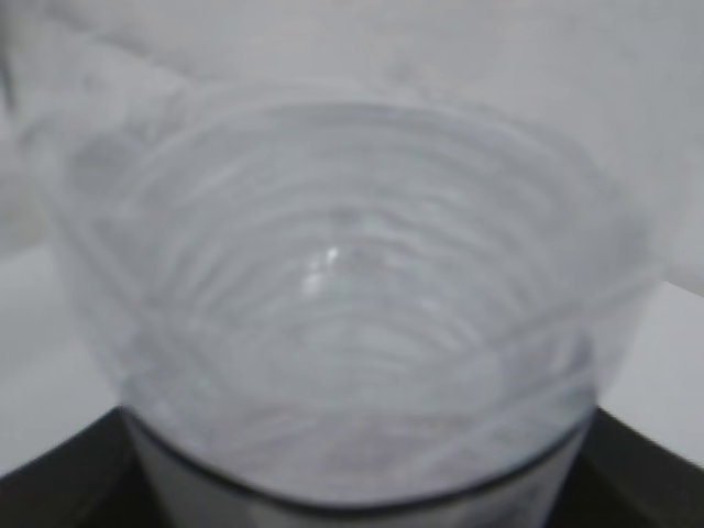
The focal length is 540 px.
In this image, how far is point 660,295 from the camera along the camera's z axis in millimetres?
385

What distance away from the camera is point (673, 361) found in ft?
1.101

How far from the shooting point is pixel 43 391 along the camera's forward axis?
0.886 feet

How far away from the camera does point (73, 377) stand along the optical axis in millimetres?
278

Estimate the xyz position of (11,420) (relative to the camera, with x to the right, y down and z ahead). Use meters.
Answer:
(-0.161, 0.082, 0.255)

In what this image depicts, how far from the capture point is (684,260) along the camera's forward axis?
1.238 feet

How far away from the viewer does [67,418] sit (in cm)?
25.9

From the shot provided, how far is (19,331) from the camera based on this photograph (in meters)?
0.299

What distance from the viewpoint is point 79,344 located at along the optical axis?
11.64 inches

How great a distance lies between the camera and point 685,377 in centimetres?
32.5
